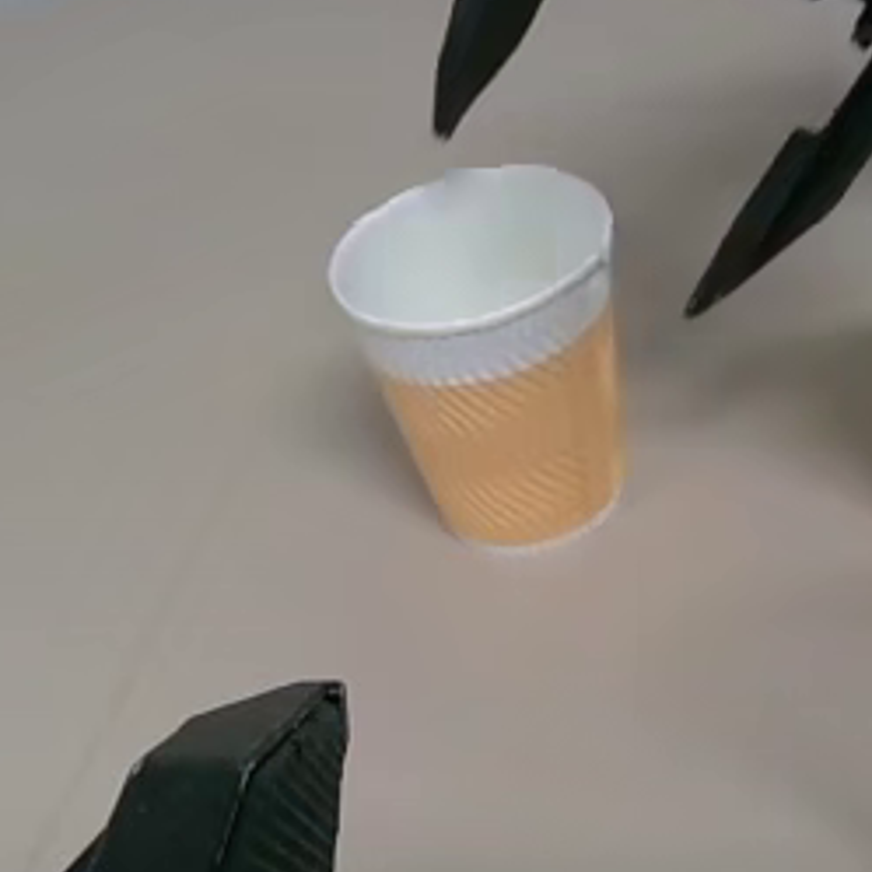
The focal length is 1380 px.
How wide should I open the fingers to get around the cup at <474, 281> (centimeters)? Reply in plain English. The span of the cup at <474, 281> from edge to edge is 6.4 cm.
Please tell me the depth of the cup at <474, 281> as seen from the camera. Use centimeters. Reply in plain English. The camera sees the cup at <474, 281> at a depth of 39.0 cm.
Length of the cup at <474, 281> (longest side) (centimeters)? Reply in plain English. Measured along its longest side, the cup at <474, 281> is about 10.2 cm.
